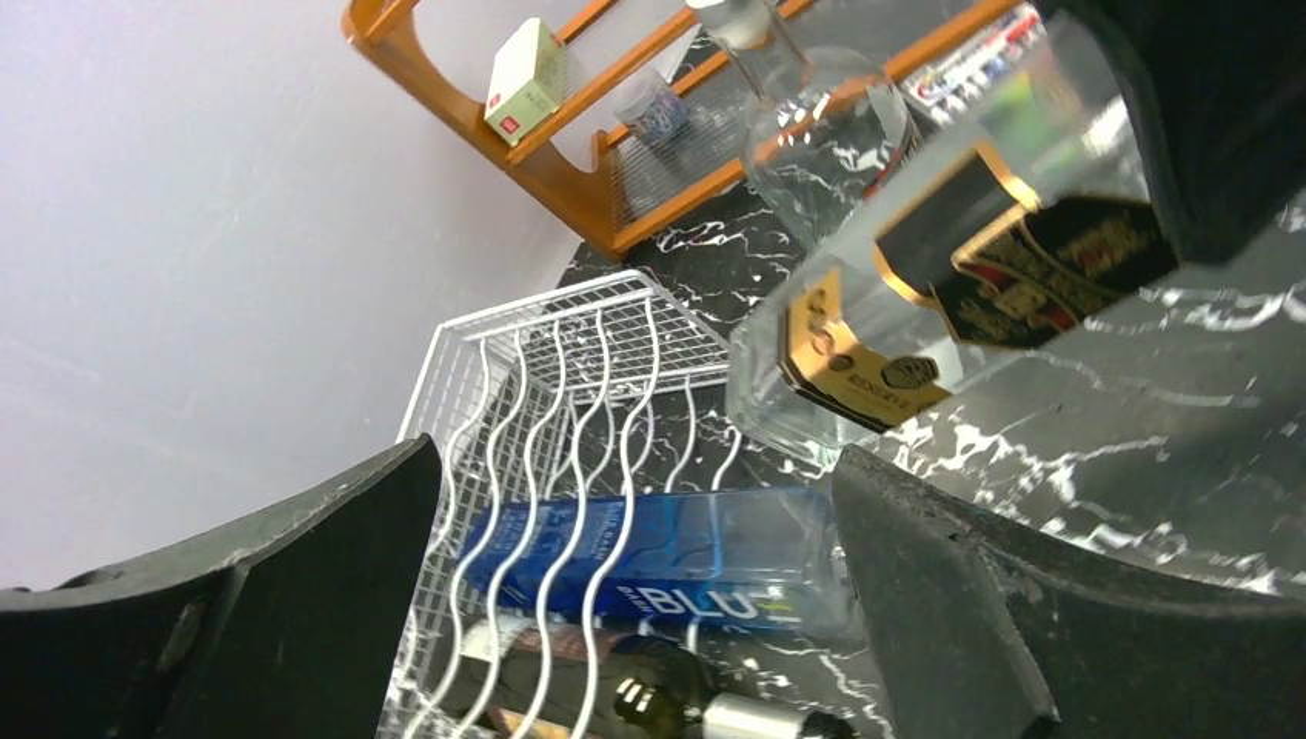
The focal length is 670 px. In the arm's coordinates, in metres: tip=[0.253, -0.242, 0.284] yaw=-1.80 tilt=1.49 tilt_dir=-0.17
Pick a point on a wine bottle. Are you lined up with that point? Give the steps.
Wine bottle: at (924, 277)
Going straight down, the gripper lands at: (969, 654)
Offset right in the image ≈ 0.059 m, ignoring height (the point only appears left of the landing spot because of the viewpoint)
Offset up in the image ≈ 0.073 m
Image right, in the arm's axes = (cos(yaw), sin(yaw)) = (cos(-1.80), sin(-1.80)) = (-0.227, -0.974)
Image up, in the arm's axes = (-sin(yaw), cos(yaw)) = (0.974, -0.227)
Move = offset right × image right + offset up × image up = 0.059 × (-0.227, -0.974) + 0.073 × (0.974, -0.227) = (0.058, -0.074) m
Goal = tip + move = (0.253, -0.242) + (0.058, -0.074) = (0.311, -0.316) m
Distance to move = √(0.058² + (-0.074)²) = 0.094 m
Lined up (within 0.02 m)? 0.094 ≥ 0.02, so no
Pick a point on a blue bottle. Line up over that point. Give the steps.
Blue bottle: at (663, 562)
Going straight down, the gripper lands at: (969, 654)
Offset right in the image ≈ -0.132 m
Offset up in the image ≈ 0.054 m
Image right, in the arm's axes = (cos(yaw), sin(yaw)) = (cos(-1.80), sin(-1.80)) = (-0.227, -0.974)
Image up, in the arm's axes = (-sin(yaw), cos(yaw)) = (0.974, -0.227)
Move = offset right × image right + offset up × image up = -0.132 × (-0.227, -0.974) + 0.054 × (0.974, -0.227) = (0.083, 0.116) m
Goal = tip + move = (0.253, -0.242) + (0.083, 0.116) = (0.336, -0.126) m
Distance to move = √(0.083² + 0.116²) = 0.143 m
Lined up already (within 0.02 m)? 0.143 ≥ 0.02, so no
